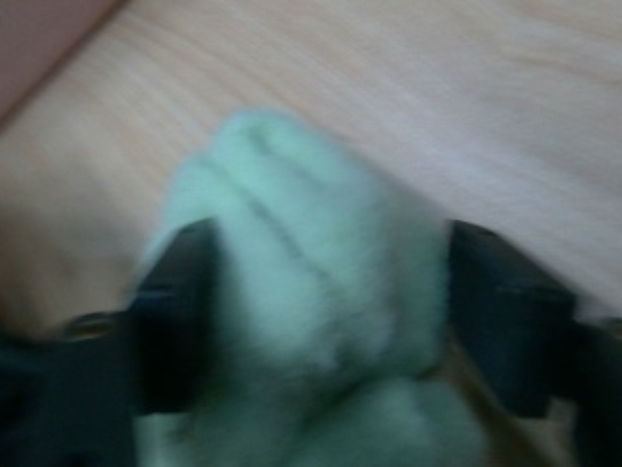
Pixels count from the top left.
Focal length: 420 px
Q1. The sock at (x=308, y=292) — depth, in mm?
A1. 77 millimetres.

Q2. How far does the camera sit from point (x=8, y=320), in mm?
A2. 154 millimetres.

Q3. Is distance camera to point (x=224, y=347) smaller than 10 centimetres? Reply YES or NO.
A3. YES.

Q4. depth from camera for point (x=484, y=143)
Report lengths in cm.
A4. 12.2 centimetres.

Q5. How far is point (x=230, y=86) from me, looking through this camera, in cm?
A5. 16.1 centimetres.

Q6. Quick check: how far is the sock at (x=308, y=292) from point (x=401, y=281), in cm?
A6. 2.1 centimetres.

